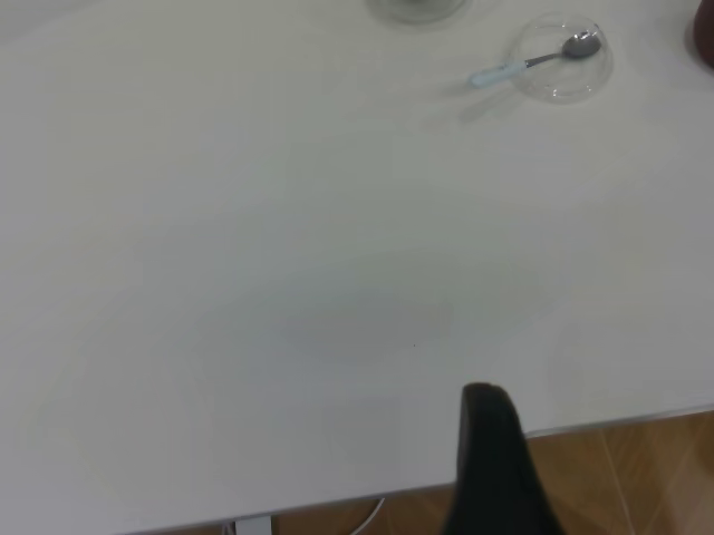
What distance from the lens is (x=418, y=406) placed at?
0.470 meters

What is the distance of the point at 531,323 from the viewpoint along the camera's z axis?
49.1 cm

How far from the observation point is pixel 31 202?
559 mm

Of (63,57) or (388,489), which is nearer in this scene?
(388,489)

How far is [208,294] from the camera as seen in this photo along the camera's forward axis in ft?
1.690

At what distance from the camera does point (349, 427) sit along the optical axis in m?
0.467

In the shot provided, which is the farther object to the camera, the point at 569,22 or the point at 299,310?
the point at 569,22

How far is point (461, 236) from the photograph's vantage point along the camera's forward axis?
52.5 cm

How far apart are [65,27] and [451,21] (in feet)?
1.164

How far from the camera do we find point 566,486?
4.021 feet

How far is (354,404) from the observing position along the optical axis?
1.554 feet

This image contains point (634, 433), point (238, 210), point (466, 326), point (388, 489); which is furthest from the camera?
point (634, 433)

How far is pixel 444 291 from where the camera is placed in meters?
0.506

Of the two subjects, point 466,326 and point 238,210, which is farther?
point 238,210

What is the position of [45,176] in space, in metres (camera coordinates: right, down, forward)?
(-0.263, -0.082, 0.569)

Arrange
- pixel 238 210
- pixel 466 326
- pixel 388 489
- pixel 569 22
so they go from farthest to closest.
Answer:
1. pixel 569 22
2. pixel 238 210
3. pixel 466 326
4. pixel 388 489

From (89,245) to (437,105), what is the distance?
1.000ft

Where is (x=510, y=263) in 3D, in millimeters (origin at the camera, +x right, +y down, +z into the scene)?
(109, -9, 513)

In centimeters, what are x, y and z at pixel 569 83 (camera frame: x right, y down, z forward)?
(17.2, -16.2, 58.0)

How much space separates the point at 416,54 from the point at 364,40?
0.050m

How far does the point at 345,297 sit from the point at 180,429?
0.149m

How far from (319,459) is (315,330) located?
92mm

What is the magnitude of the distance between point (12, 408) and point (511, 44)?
0.493 m
